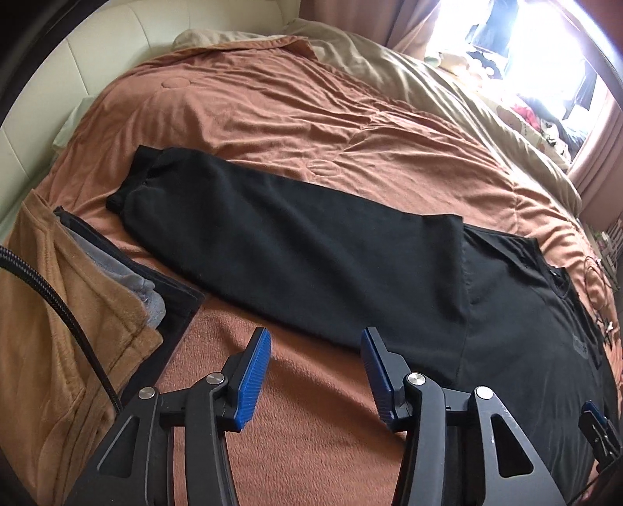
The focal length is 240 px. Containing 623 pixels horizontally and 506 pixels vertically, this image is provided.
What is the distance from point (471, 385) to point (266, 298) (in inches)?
8.27

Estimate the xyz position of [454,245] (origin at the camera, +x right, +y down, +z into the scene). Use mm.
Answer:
(180, -31, 263)

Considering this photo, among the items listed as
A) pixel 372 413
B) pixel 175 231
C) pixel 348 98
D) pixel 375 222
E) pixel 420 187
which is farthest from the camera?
pixel 348 98

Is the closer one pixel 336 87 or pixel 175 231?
pixel 175 231

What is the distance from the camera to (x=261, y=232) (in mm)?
235

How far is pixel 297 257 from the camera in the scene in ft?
0.739

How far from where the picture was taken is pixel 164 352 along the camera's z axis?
0.142 metres

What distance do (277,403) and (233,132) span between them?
0.357 metres

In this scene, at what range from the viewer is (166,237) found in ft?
0.696

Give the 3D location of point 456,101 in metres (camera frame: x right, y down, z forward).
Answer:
(0.485, -0.564, 0.544)

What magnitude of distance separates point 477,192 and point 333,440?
0.485m

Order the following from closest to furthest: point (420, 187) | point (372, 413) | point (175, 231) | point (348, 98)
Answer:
point (372, 413) < point (175, 231) < point (420, 187) < point (348, 98)

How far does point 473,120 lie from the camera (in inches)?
21.70

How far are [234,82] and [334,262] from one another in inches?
16.28

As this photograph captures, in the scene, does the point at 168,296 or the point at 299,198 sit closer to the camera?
the point at 168,296

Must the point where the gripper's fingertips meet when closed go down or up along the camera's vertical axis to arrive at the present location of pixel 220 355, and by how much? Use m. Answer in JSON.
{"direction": "down", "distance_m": 0.032}

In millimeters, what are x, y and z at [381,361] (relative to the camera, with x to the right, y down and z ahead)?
(27, 35, 85)

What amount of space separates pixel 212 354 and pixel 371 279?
0.157 metres

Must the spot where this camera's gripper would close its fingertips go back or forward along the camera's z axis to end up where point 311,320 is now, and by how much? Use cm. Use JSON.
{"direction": "forward", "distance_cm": 6.1}

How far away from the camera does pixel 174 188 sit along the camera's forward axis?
0.817 ft

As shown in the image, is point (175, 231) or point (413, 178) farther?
point (413, 178)

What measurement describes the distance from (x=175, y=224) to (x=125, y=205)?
0.278 feet

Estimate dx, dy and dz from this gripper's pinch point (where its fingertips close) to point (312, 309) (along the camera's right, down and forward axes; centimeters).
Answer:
(0.1, -0.2, 6.8)

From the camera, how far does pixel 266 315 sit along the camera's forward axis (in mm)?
191

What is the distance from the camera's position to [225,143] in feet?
0.975

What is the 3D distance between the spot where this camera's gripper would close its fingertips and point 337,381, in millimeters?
64

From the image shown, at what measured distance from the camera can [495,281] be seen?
25.9cm
